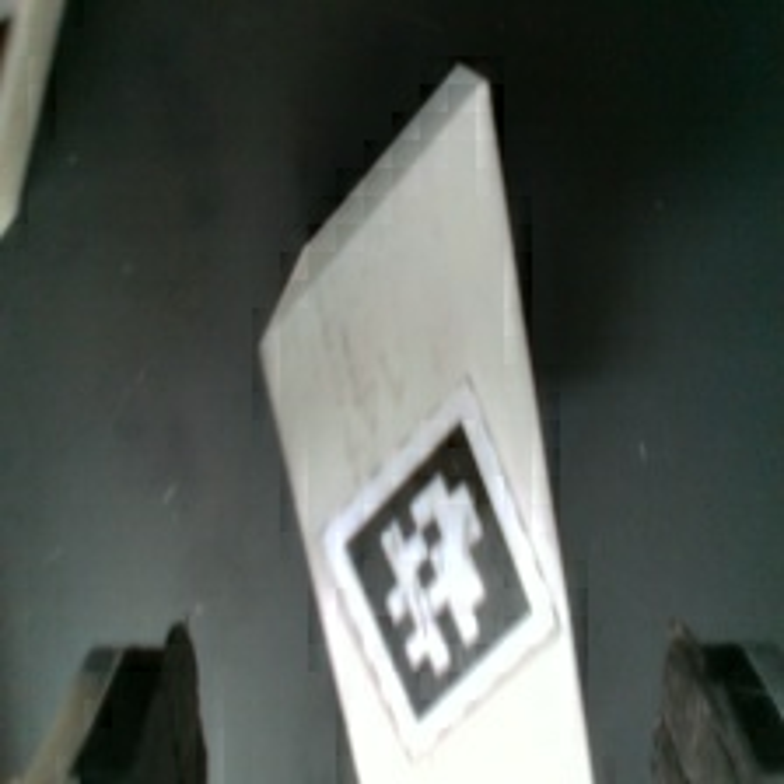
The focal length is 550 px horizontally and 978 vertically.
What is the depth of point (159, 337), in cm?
10.6
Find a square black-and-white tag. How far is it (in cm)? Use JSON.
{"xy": [435, 565], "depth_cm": 7.9}
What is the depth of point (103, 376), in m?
0.108
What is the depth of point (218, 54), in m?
0.097
